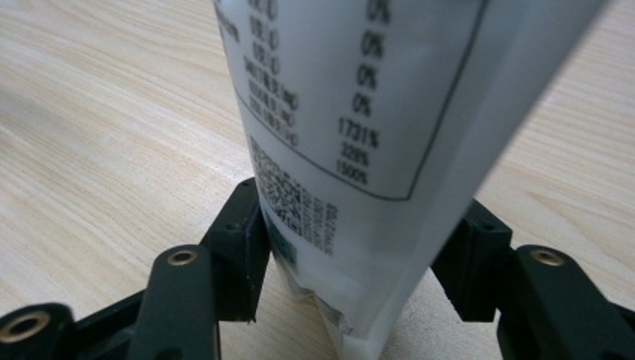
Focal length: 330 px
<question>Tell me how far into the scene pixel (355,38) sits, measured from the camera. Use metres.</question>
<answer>That's 0.037 metres.</answer>
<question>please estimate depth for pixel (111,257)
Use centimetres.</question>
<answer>12.8 centimetres from the camera.</answer>
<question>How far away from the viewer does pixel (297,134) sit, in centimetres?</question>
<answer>It's 5.0 centimetres away.</answer>
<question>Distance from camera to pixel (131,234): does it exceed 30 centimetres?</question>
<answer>No.</answer>
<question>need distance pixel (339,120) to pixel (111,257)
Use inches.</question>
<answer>Around 4.9 inches, point to point.</answer>
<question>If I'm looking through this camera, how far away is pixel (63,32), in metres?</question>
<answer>Looks like 0.228 metres.</answer>
